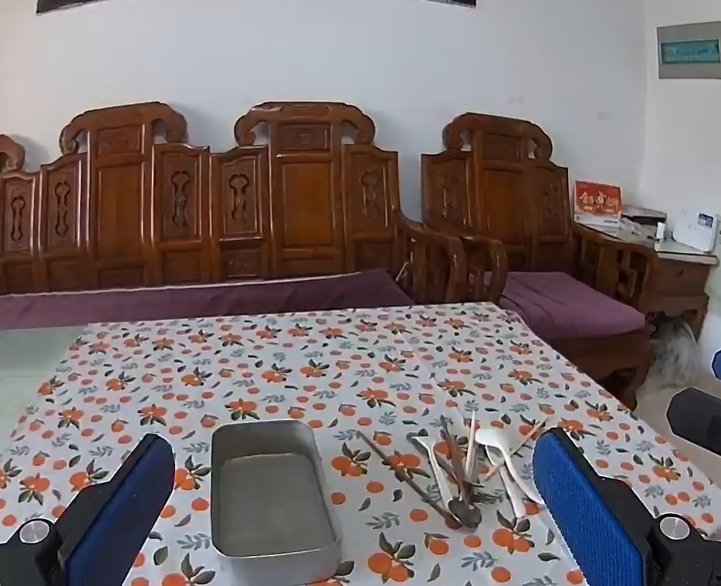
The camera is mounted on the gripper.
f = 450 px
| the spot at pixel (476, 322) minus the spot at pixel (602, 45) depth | -738 mm. |
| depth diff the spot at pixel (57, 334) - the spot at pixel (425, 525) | 401 mm. |
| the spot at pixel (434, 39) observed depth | 1610 mm. |
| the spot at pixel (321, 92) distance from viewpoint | 1597 mm. |
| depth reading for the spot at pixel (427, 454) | 561 mm. |
